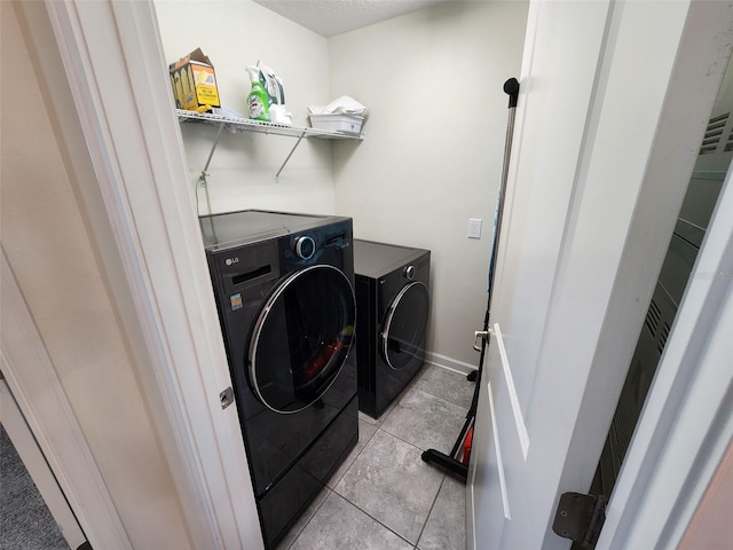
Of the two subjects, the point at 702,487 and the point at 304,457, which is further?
the point at 304,457

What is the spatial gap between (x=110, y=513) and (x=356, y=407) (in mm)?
1068

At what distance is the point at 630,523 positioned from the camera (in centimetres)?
38

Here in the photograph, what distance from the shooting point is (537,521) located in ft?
1.69

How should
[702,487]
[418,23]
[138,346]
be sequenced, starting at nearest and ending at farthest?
[702,487] < [138,346] < [418,23]

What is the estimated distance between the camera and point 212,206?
1648mm

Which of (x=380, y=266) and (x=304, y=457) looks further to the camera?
(x=380, y=266)

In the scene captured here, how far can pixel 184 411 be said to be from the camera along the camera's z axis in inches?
28.8

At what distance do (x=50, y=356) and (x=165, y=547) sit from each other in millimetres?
716

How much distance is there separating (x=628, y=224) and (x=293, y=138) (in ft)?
6.66

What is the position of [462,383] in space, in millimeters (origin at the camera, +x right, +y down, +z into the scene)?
(711, 805, 2221)

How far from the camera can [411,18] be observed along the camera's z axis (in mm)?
1808

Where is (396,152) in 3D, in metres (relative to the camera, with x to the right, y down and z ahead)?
(0.21, -0.85, 2.09)

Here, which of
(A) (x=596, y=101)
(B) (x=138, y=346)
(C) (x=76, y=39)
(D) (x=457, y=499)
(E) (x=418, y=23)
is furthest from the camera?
(E) (x=418, y=23)

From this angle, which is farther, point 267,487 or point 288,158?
point 288,158

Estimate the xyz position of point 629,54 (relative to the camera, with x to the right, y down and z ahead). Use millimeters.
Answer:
(288, -241, 327)

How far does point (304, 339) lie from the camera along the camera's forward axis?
118 cm

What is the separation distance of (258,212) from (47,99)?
1.08 metres

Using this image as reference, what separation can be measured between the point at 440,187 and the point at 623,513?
1864 millimetres

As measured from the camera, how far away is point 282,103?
1629 millimetres

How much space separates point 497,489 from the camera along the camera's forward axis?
0.77m

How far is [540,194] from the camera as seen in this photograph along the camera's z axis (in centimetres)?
60

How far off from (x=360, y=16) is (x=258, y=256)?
5.94 feet
